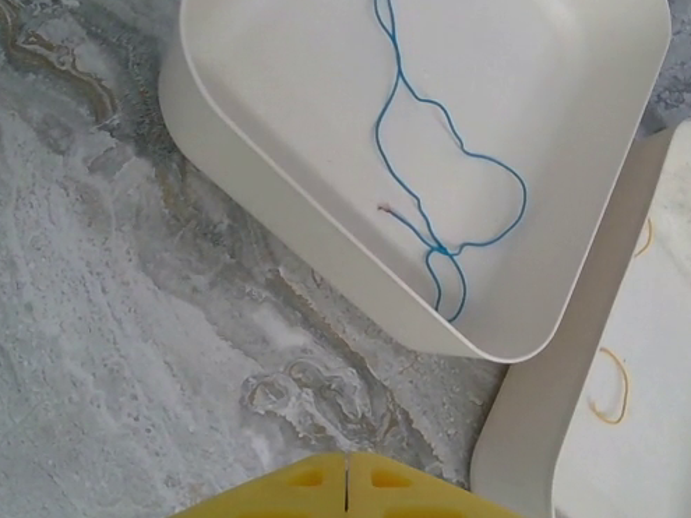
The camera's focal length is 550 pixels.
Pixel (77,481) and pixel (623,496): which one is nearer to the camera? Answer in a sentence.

Pixel (77,481) and pixel (623,496) differ in depth, and the closer of them is pixel (77,481).

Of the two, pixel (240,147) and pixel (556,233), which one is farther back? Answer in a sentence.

Ranking pixel (240,147) and pixel (556,233) by depth, the farther comes out as pixel (556,233).

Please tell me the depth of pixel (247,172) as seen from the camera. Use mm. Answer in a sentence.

Judging by eye, pixel (247,172) is 250 mm from the camera.

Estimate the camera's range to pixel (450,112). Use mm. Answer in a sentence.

The camera sees pixel (450,112) at a depth of 393 mm.

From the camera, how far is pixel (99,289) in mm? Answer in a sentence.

The z-distance from the camera to pixel (99,289) is 258 mm.

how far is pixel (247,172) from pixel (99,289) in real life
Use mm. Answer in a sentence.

The 3D distance between pixel (99,289) and pixel (247,172) comes to 91 mm.

